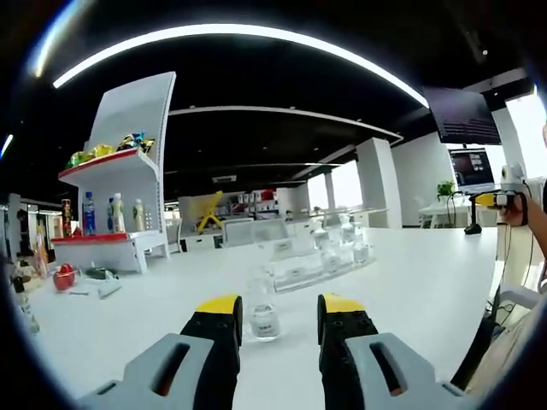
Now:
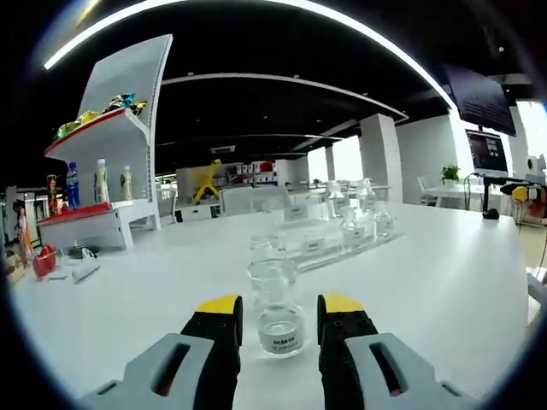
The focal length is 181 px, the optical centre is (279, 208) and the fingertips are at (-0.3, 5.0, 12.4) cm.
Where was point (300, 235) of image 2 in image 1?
[287, 264]
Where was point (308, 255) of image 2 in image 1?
[293, 279]
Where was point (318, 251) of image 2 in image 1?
[301, 276]
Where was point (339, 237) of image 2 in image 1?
[318, 266]
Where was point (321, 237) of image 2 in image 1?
[302, 265]
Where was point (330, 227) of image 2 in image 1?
[310, 258]
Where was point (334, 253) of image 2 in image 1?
[314, 277]
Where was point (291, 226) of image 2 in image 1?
[280, 258]
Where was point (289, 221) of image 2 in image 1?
[278, 254]
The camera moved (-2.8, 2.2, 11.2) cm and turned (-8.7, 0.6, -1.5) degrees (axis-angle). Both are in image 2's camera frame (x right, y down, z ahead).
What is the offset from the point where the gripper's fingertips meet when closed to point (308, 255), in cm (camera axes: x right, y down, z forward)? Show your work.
Match in image 1: (293, 279)
Lens distortion: small
Without the rotation = (293, 279) rotated by (8.7, -0.6, 1.5) degrees = (289, 249)
Disparity in x = 289 - 308 = -19 px
Pixels from centre = 289 - 279 = 10 px
Depth = (focal length · move right - pixels from centre · move ahead) / disparity = (181 · (-2.8) - 10 · 11.2) / (-19) = (-506.8 - 112) / (-19) = -618.8 / (-19) = 32.6 cm
Right of the camera ≈ 5.6 cm
Down from the camera ≈ 8.9 cm
Offset = (right, down, depth) - fingertips = (5.6, 8.9, 32.6) - (-0.3, 5.0, 12.4) = (5.9, 3.9, 20.2) cm
Between the fingers? no
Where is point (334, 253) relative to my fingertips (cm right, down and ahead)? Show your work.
Match in image 1: (314, 277)
Lens distortion: small
Without the rotation = (314, 277) rotated by (8.7, -0.6, 1.5) degrees = (309, 248)
Disparity in x = 309 - 334 = -25 px
Pixels from centre = 309 - 279 = 30 px
Depth = (focal length · move right - pixels from centre · move ahead) / disparity = (181 · (-2.8) - 30 · 11.2) / (-25) = (-506.8 - 336) / (-25) = -842.8 / (-25) = 33.7 cm
Right of the camera ≈ 11.0 cm
Down from the camera ≈ 8.9 cm
Offset = (right, down, depth) - fingertips = (11.0, 8.9, 33.7) - (-0.3, 5.0, 12.4) = (11.3, 3.9, 21.3) cm
Between the fingers? no
